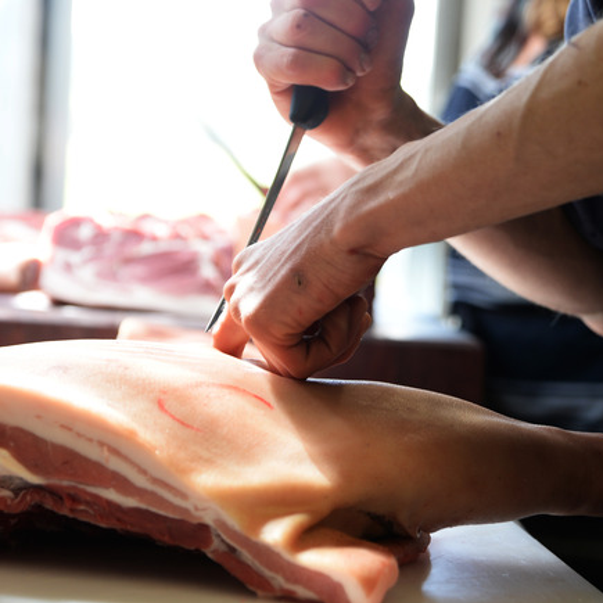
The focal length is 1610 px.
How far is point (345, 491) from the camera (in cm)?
101.9
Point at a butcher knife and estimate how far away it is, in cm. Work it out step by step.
Position in the image: (302, 121)
Opposite edges: (208, 331), (316, 88)
Apparent size = √((316 − 208)² + (331 − 88)²) = 266 px
True size ≈ 21.0 cm
Distance from the camera = focal length × true size / apparent size = 1610 × 21.0 / 266 = 127.1 cm
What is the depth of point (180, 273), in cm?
201.4
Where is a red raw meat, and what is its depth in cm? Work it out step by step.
Position in the image: (136, 262)
Opposite edges: (45, 258), (230, 266)
Apparent size = √((230 − 45)² + (266 − 258)²) = 185 px
True size ≈ 23.6 cm
Distance from the camera = focal length × true size / apparent size = 1610 × 23.6 / 185 = 205.4 cm
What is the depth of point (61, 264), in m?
2.047
